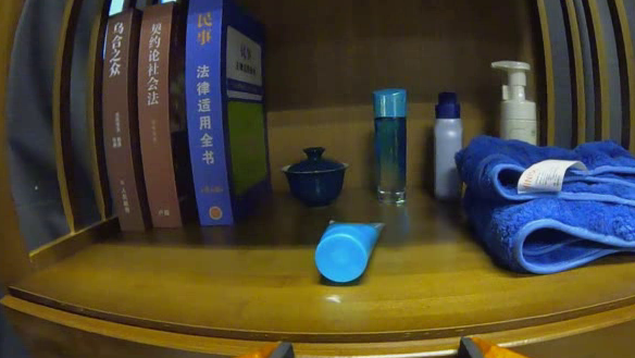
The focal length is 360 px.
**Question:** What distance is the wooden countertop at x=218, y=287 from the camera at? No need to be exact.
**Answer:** About 8in

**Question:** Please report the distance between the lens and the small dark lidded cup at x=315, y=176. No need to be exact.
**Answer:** About 14in

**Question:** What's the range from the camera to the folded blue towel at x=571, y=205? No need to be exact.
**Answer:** About 7in

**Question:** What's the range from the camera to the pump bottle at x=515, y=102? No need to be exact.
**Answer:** About 14in

